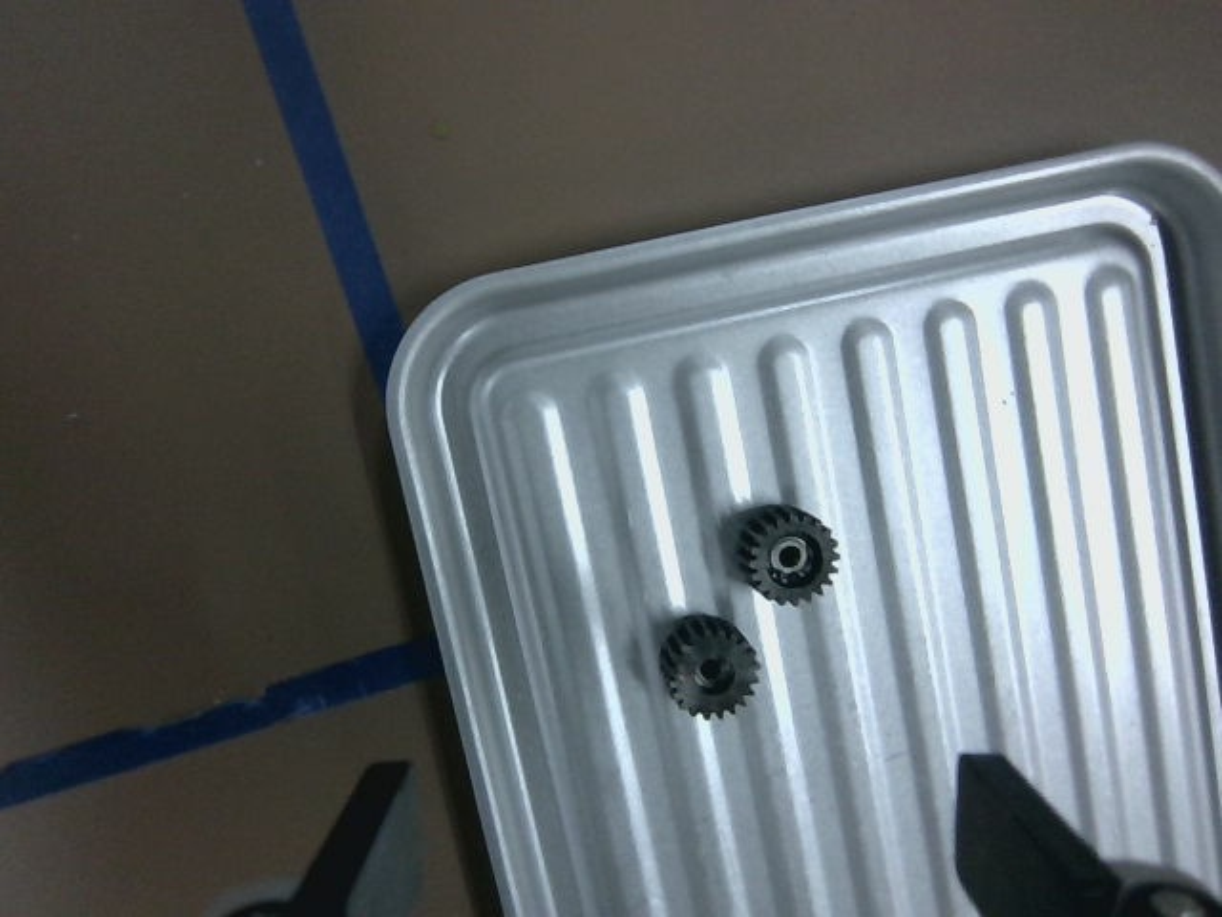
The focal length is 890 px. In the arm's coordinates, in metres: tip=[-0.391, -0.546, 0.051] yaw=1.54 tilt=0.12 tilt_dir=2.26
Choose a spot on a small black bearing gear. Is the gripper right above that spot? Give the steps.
Small black bearing gear: at (711, 667)
Where the gripper would land: (646, 693)
Error right in the image ≈ 0.015 m
Error up in the image ≈ 0.007 m
Image right, in the arm's axes = (cos(yaw), sin(yaw)) = (cos(1.54), sin(1.54)) = (0.031, 1.000)
Image up, in the arm's axes = (-sin(yaw), cos(yaw)) = (-1.000, 0.031)
Move = error right × image right + error up × image up = 0.015 × (0.031, 1.000) + 0.007 × (-1.000, 0.031) = (-0.007, 0.015) m
Target = tip + move = (-0.391, -0.546) + (-0.007, 0.015) = (-0.398, -0.531) m
Distance to move = √((-0.007)² + 0.015²) = 0.017 m
Lined up (within 0.02 m)? 0.017 < 0.02, so yes
